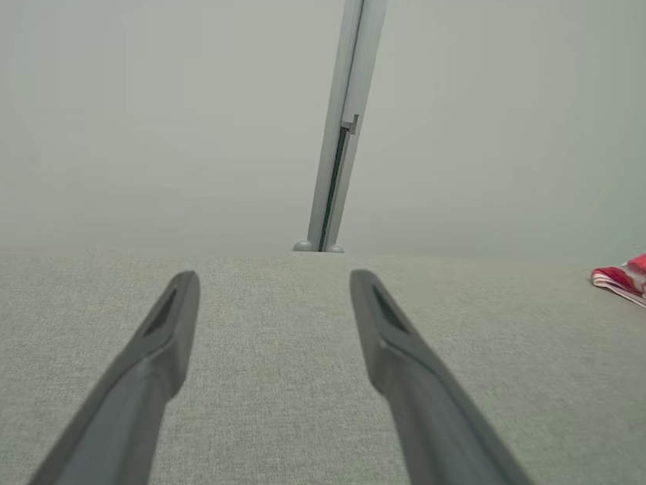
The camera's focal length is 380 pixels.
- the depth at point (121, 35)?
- About 57.9 centimetres
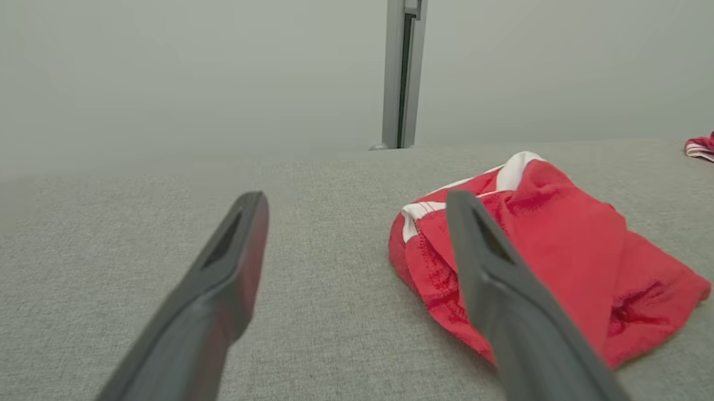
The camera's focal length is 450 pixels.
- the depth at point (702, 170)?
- About 46.8 centimetres
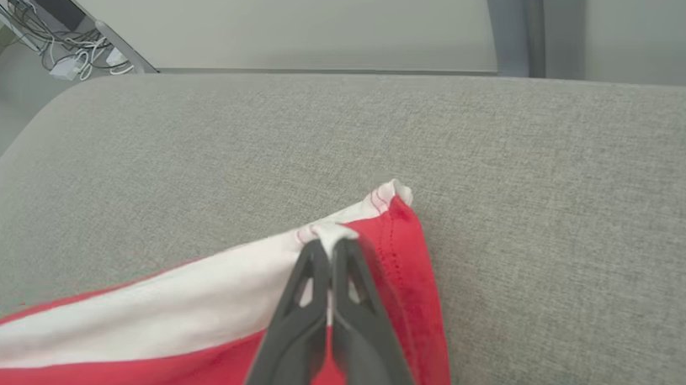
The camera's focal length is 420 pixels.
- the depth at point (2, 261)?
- About 34.7 centimetres
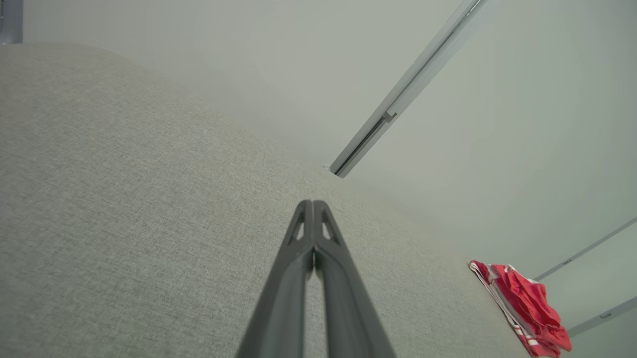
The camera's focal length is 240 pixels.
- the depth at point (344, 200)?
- About 40.9 centimetres
